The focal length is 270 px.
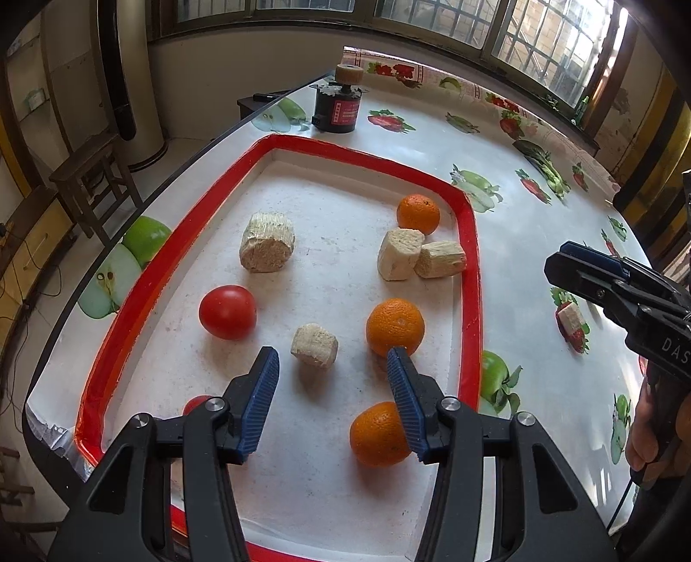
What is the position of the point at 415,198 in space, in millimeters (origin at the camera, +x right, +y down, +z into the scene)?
(57, -67, 204)

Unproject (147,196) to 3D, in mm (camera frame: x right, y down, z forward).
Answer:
(-1148, -502, 1187)

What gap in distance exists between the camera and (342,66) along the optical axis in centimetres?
24.6

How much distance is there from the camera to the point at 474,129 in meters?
0.443

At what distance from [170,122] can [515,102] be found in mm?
2207

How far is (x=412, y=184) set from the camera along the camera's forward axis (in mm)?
242

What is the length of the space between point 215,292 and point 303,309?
0.057 metres

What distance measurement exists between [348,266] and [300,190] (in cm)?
9.1

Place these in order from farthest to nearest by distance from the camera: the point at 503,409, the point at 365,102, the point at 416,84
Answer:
the point at 416,84
the point at 365,102
the point at 503,409

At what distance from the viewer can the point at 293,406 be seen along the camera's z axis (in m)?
0.134

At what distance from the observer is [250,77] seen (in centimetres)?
112.5

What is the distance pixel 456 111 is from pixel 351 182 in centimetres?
42.0

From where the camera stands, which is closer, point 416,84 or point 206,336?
point 206,336

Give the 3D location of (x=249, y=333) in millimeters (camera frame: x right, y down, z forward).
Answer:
(-58, 32, 152)

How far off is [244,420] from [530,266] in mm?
293

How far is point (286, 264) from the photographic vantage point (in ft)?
0.605

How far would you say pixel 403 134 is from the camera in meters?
0.342

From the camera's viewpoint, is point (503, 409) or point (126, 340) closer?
point (126, 340)

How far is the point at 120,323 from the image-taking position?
110 mm

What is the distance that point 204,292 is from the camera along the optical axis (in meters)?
0.161

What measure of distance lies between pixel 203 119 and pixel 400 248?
1909 millimetres

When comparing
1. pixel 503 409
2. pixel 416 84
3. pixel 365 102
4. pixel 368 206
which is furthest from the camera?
pixel 416 84

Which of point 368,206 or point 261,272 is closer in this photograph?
point 261,272
